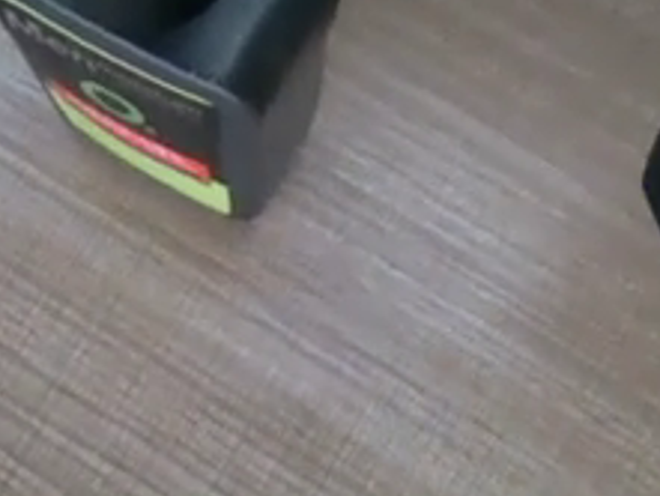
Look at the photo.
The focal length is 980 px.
| camera range to the spot at pixel 601,452 (centimetres) | 25.8 |
| range to the spot at pixel 586,174 (centimetres) | 27.1 |
| range to the spot at pixel 344,407 (centimetres) | 25.5 |
| the spot at pixel 365,324 range from camera (centimetres) | 26.0 |
| distance from camera to the spot at pixel 389,380 (centimetres) | 25.7 |
| 3D dist the spot at pixel 389,380 to the spot at pixel 601,452 (centimetres) | 5.4 |
| the spot at pixel 431,55 depth (centimetres) | 27.4 |
